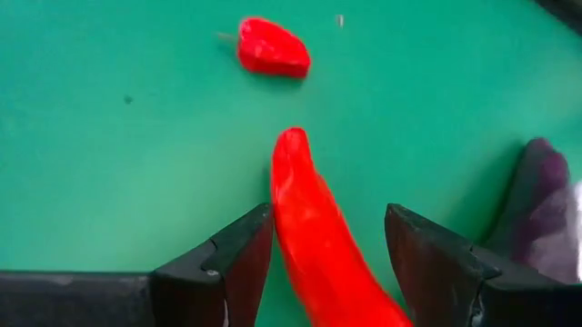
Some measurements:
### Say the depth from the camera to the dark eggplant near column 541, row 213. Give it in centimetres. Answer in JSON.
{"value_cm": 16.1}

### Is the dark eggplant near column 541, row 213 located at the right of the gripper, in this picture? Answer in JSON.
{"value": true}

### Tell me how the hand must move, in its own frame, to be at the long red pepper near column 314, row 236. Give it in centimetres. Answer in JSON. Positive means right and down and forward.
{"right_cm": -0.2, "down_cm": 0.8, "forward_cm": -0.1}

